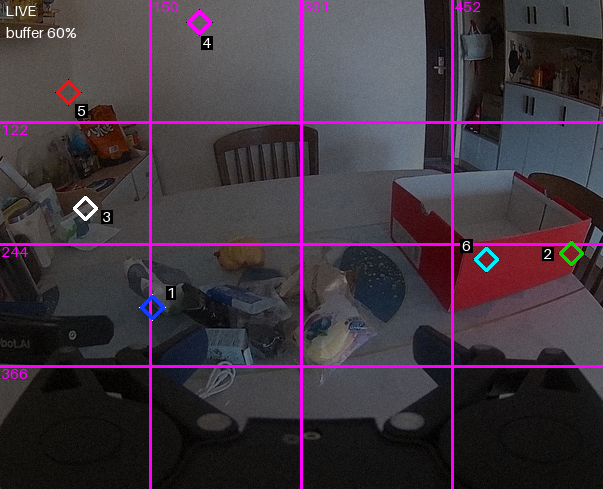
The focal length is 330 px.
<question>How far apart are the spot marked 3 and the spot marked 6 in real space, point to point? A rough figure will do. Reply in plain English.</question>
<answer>Roughly 80 centimetres in a straight line.</answer>
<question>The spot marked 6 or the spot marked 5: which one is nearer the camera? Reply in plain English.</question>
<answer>I'd say the spot marked 6.</answer>
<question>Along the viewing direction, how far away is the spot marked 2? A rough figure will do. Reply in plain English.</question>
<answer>Looks like 39 centimetres.</answer>
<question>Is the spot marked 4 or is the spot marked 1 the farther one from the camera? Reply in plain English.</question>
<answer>It's the spot marked 4.</answer>
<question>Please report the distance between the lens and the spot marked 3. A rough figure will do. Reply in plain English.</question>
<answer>About 66 centimetres.</answer>
